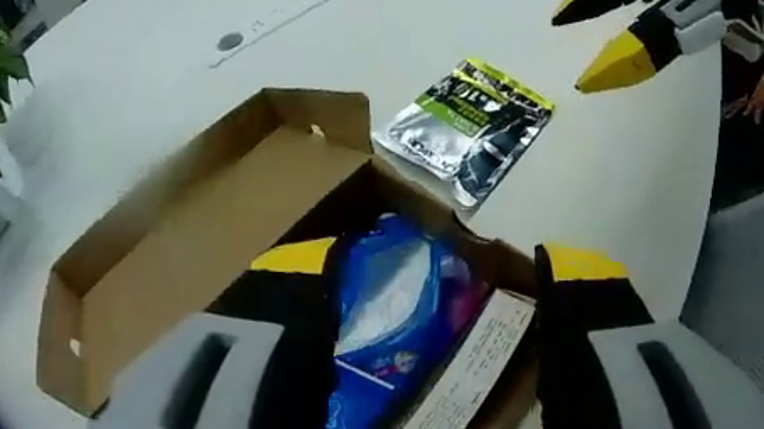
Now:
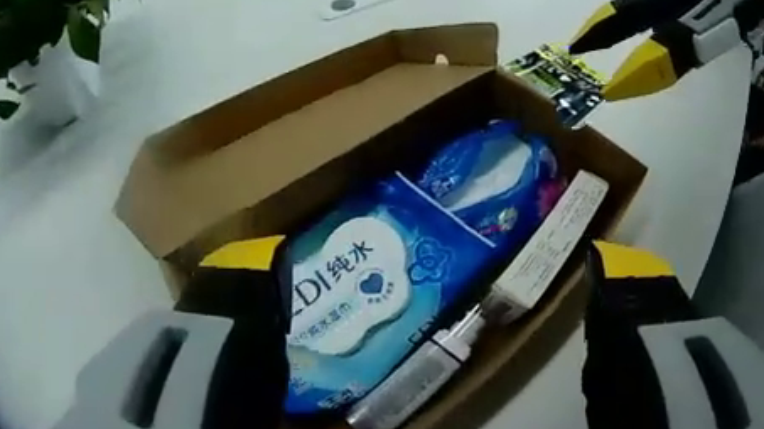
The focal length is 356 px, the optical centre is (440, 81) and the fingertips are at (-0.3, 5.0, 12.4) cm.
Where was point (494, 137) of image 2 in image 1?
[384, 246]
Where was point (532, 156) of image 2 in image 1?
[430, 273]
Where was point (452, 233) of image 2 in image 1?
[344, 377]
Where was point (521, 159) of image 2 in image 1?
[421, 273]
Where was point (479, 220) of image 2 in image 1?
[372, 362]
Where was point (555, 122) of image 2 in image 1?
[456, 225]
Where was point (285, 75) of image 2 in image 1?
[155, 172]
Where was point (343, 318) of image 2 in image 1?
out of view
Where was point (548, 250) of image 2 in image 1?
[452, 407]
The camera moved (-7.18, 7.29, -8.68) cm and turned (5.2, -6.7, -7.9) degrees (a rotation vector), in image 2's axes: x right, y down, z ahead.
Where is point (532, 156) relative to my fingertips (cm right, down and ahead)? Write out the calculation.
In image 1: (430, 273)
Lens distortion: too large to triangulate
Estimated depth ≈ 26.5 cm
Right of the camera ≈ 7.1 cm
Down from the camera ≈ 5.8 cm
Offset = (right, down, depth) - fingertips = (7.1, 5.8, 26.5) - (-0.3, 5.0, 12.4) = (7.4, 0.8, 14.1) cm
Between the fingers? no
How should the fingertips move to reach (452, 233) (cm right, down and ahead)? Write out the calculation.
In image 1: (344, 377)
Lens distortion: too large to triangulate
Estimated depth ≈ 22.4 cm
Right of the camera ≈ 0.8 cm
Down from the camera ≈ 10.2 cm
Offset = (right, down, depth) - fingertips = (0.8, 10.2, 22.4) - (-0.3, 5.0, 12.4) = (1.1, 5.2, 10.0) cm
Between the fingers? no
